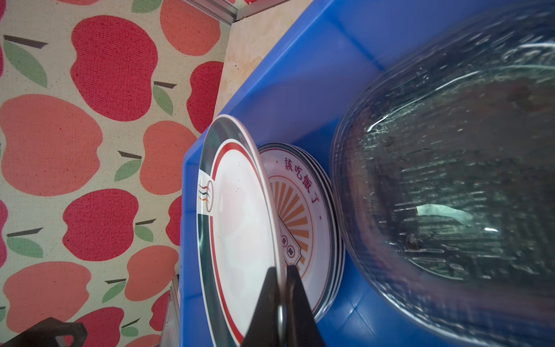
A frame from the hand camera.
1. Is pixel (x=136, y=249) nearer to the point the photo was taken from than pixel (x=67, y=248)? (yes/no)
no
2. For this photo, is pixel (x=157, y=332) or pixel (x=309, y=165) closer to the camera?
pixel (x=309, y=165)
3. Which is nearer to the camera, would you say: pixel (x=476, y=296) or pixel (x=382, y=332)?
pixel (x=476, y=296)
